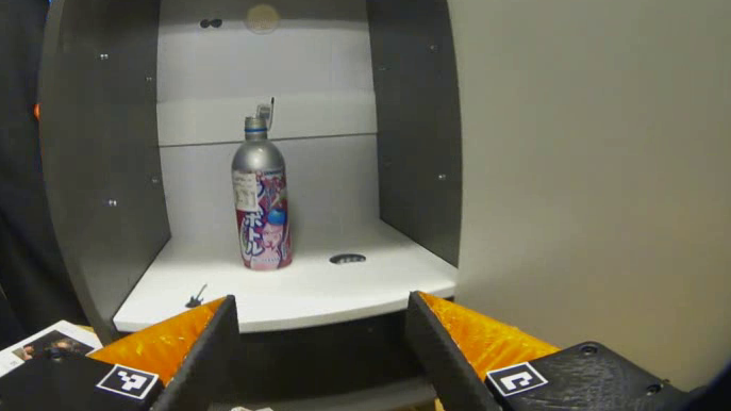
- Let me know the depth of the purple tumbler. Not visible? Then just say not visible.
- not visible
- If I'm looking through this camera, how far away is the spot at pixel (57, 95)?
- About 16.4 cm
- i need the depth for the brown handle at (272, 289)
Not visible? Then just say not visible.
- not visible
- What is the depth value of the spot at pixel (579, 342)?
- About 18.4 cm
- Distance from the grey cabinet at (104, 114) to the spot at pixel (233, 2)? Not visible? Then just say not visible.
- About 32.4 cm
- Tell me how far into the scene the silver bottle sits, measured from the camera. Not visible? Then just say not visible.
- About 35.9 cm
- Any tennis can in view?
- No
